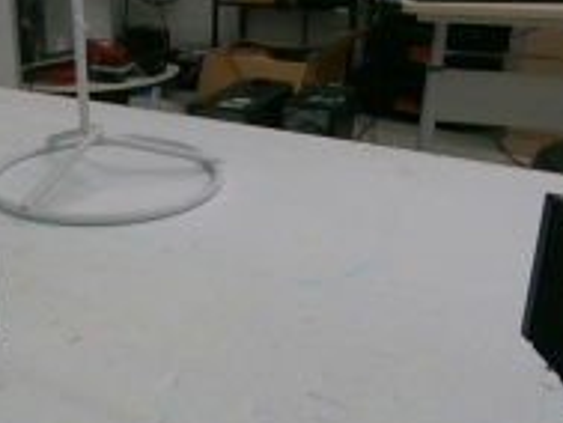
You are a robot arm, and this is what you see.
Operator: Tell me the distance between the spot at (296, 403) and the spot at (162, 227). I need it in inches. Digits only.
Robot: 5.3
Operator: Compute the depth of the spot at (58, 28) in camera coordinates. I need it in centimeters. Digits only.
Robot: 299.0
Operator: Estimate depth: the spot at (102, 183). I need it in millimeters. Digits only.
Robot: 363
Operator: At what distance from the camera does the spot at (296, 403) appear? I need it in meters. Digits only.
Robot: 0.203
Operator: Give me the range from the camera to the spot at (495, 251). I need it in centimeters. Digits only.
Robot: 31.2
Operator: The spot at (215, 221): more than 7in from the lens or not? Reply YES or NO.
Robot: YES
